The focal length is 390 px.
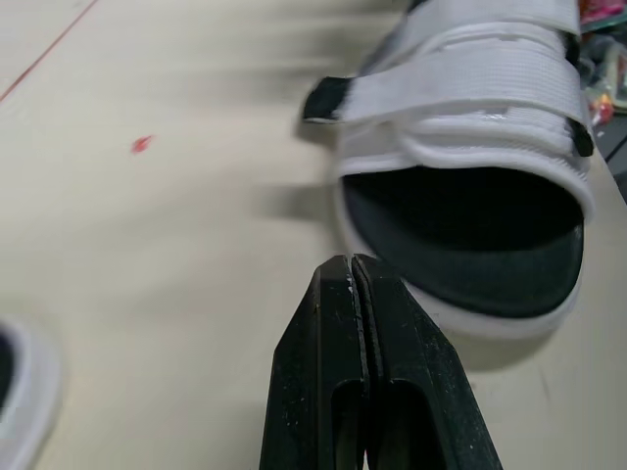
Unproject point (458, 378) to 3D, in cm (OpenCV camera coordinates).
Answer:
(2.3, 2.3, 6.1)

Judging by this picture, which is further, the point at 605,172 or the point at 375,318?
the point at 605,172

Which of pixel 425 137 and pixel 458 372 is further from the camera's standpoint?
pixel 425 137

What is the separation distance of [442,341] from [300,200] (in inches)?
4.92

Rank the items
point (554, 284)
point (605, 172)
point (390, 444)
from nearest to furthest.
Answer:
1. point (390, 444)
2. point (554, 284)
3. point (605, 172)

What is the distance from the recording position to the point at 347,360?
61 millimetres

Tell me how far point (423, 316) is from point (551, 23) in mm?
133

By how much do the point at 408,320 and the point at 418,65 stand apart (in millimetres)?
112

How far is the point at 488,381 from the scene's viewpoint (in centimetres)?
13.0

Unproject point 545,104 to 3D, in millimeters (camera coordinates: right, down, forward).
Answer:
(73, -42, 121)

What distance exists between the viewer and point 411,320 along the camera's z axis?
2.67 inches

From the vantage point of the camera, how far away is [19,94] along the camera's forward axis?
26.9 cm

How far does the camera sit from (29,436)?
0.428ft

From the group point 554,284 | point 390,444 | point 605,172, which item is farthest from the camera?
point 605,172

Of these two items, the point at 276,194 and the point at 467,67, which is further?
the point at 276,194

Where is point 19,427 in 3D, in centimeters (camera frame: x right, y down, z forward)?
(-10.2, 6.6, 13.2)

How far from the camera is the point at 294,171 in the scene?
194 mm

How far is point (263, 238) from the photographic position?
17.2cm

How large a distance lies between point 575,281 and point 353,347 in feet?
0.338

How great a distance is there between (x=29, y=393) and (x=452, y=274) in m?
0.156

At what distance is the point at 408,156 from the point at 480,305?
5.5cm

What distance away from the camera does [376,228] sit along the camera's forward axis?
5.61 inches

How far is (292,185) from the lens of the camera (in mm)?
189
